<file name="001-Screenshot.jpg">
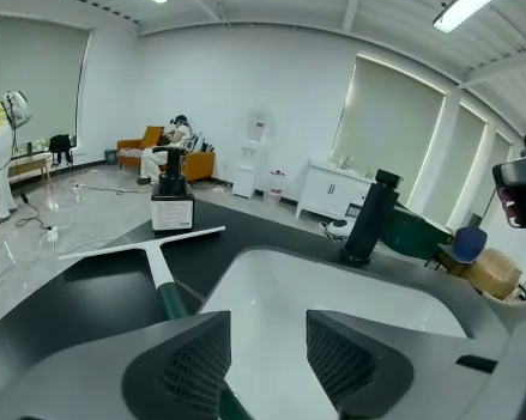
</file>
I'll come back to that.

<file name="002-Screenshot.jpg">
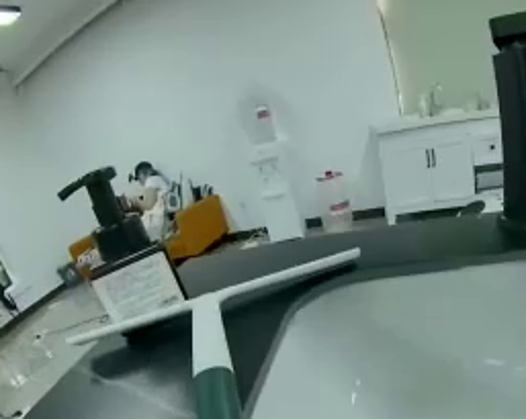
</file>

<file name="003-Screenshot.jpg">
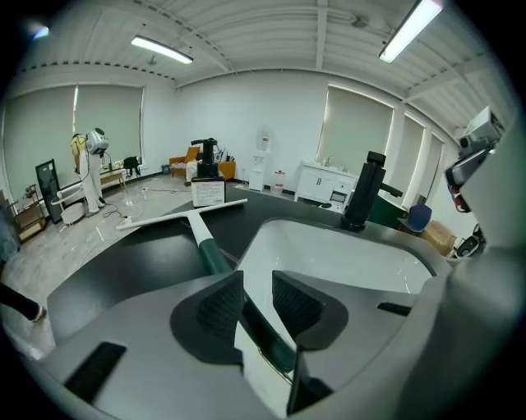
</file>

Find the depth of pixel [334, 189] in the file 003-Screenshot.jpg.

Around 2.09 m

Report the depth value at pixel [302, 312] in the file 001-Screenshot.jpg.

Around 0.23 m

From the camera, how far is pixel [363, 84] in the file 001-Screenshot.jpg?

Around 2.21 m

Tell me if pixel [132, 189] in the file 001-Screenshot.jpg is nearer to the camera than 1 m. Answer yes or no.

No

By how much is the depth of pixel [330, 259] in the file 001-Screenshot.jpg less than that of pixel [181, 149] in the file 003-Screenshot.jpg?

2.91 m

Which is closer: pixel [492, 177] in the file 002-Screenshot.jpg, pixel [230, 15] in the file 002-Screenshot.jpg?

Pixel [492, 177] in the file 002-Screenshot.jpg

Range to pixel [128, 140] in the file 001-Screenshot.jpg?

Around 2.89 m

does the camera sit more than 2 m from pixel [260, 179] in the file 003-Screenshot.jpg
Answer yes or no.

Yes

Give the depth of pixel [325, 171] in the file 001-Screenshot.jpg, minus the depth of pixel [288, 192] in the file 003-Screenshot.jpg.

-0.67 m

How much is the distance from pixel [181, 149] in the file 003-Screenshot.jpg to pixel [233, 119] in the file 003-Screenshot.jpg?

Around 1.98 m

